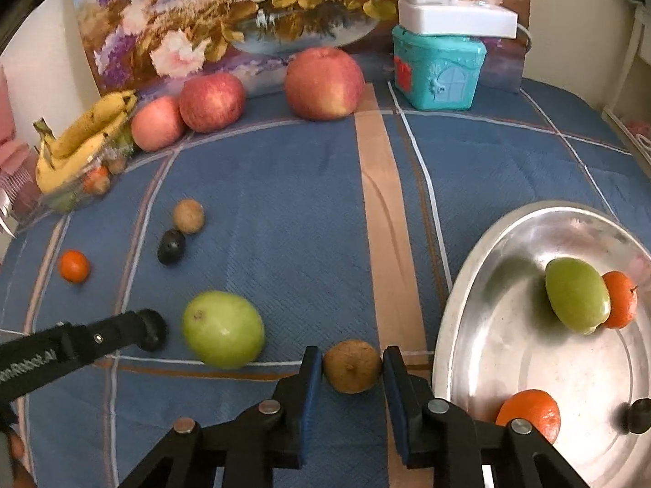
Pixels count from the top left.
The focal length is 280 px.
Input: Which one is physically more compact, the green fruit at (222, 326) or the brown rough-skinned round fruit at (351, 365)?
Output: the brown rough-skinned round fruit
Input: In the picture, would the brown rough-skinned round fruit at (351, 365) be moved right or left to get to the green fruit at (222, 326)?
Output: left
